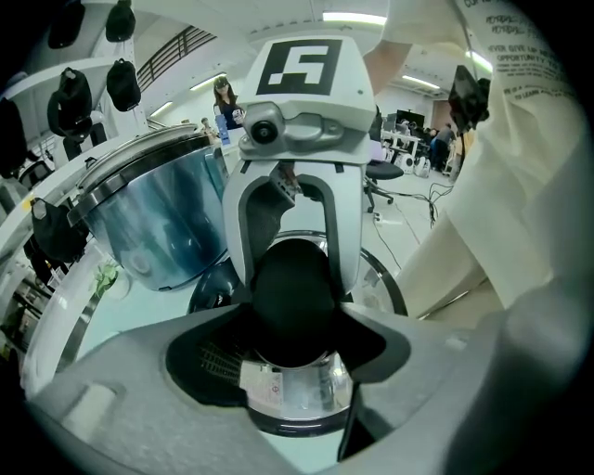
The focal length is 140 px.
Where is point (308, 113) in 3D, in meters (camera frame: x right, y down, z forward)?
(0.012, -0.086, 0.079)

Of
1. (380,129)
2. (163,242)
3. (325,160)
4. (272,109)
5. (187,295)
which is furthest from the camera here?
(380,129)

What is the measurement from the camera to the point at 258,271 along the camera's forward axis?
0.104 m

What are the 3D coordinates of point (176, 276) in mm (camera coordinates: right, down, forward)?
(-169, 58, 168)

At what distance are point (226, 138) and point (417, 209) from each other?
235.8 centimetres

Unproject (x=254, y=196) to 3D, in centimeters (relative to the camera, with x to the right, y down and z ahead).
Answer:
(-3.1, -3.3, 11.0)

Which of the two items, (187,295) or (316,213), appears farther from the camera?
(316,213)

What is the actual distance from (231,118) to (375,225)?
6.841 ft

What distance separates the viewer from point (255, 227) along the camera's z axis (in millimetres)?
119

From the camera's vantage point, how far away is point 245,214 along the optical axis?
0.107m

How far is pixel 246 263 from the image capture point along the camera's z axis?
103 mm

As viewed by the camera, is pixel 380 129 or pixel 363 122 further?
pixel 380 129

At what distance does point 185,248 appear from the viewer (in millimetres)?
163

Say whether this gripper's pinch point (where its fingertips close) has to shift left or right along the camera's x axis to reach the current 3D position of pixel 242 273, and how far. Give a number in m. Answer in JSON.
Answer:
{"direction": "left", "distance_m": 0.045}

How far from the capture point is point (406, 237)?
112.3 cm

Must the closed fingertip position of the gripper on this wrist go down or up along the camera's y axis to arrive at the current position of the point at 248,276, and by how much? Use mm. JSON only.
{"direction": "up", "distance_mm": 24}

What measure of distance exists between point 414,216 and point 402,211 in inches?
6.20

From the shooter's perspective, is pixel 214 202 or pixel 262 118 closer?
pixel 262 118

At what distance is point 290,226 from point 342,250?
0.203 meters

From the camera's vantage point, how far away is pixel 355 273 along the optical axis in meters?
0.088

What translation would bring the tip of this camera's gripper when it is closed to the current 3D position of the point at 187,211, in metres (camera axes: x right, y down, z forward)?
(-0.141, -0.085, 0.042)

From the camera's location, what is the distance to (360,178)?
0.289 ft

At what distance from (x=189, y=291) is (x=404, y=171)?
357.0 cm

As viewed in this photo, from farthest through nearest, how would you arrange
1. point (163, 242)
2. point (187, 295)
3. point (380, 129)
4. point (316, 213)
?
point (380, 129) > point (316, 213) > point (187, 295) > point (163, 242)

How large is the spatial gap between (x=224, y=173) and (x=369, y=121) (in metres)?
0.209

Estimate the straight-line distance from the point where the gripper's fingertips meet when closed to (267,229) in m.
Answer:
0.074

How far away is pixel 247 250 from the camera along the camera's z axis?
105mm
